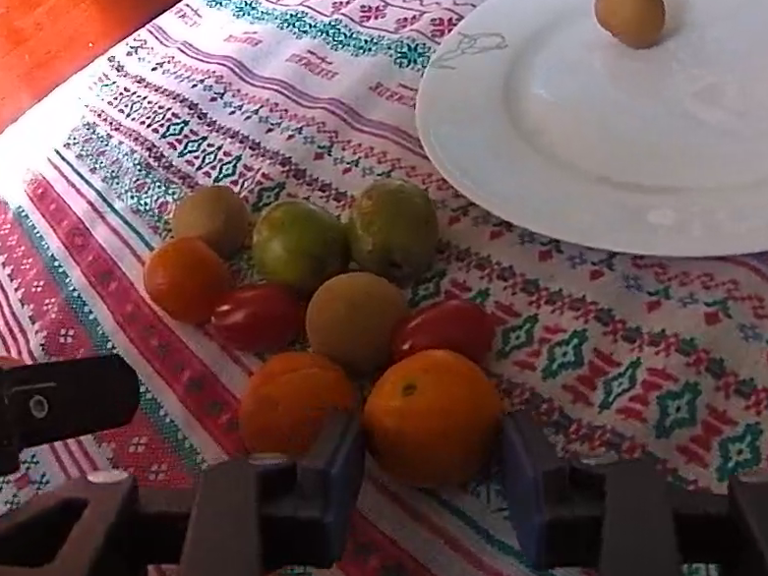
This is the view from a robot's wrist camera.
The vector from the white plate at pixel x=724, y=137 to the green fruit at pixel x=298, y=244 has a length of 5.3 inches.
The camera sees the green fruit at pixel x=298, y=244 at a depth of 8.5 inches.
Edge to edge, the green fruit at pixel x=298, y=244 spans 1.3 inches.
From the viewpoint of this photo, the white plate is 8.4 inches away.
